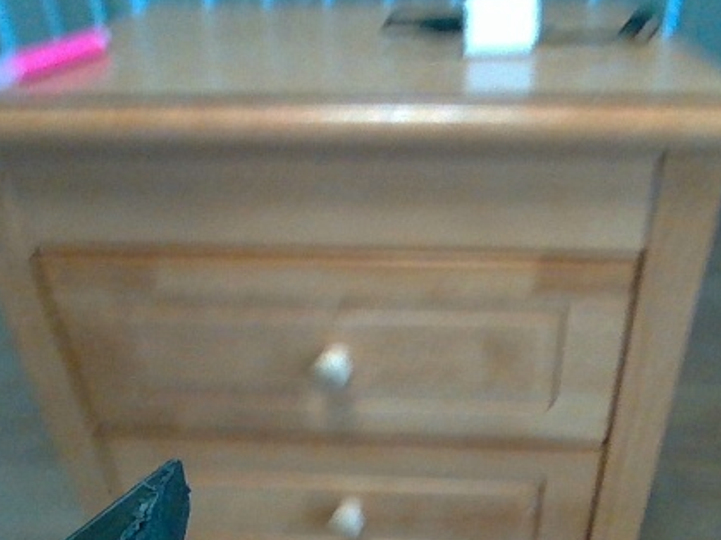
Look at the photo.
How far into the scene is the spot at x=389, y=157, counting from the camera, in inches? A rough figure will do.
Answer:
15 in
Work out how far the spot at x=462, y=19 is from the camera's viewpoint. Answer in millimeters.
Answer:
504 mm
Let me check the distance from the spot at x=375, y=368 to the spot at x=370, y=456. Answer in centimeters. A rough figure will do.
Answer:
8 cm
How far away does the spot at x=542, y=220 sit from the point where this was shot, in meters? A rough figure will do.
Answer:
0.39 m
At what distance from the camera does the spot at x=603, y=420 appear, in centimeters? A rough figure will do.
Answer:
45 cm
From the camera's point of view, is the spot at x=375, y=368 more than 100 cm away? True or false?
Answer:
False
